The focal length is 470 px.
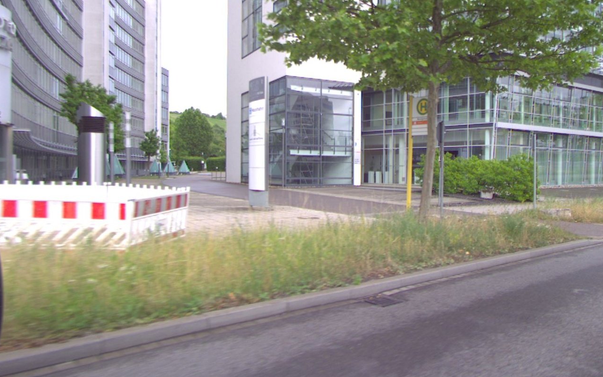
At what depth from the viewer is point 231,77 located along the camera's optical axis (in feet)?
143

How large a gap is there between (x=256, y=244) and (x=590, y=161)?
41.6 meters

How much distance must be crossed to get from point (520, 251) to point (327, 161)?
25.9 meters

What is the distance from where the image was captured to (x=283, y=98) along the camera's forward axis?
3546cm

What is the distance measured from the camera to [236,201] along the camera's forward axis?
19808mm

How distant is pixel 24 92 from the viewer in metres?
37.2

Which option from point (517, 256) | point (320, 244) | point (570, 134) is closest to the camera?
point (320, 244)

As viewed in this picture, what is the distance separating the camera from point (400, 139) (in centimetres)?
3781

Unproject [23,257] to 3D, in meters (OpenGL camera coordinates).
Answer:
(-3.06, -0.73, -5.28)

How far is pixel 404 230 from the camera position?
27.8ft

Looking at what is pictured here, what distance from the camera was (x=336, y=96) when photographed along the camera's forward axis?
34.6 metres

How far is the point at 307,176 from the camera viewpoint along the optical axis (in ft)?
111

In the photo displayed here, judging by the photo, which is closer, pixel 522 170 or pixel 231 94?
pixel 522 170

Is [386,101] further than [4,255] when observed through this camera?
Yes

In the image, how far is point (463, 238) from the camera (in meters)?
8.87

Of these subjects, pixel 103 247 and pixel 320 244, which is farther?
pixel 320 244

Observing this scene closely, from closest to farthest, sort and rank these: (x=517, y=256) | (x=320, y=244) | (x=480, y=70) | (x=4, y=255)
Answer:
(x=4, y=255)
(x=320, y=244)
(x=517, y=256)
(x=480, y=70)

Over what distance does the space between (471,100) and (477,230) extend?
2567 centimetres

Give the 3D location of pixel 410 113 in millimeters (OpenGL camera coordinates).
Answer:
(2993, 1966, -12613)

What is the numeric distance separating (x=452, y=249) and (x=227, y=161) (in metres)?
38.0

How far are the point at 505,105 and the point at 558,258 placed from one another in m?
24.8

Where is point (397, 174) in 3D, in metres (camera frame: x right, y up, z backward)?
(8.33, 1.20, -40.23)

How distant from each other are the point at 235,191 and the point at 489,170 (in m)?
14.4
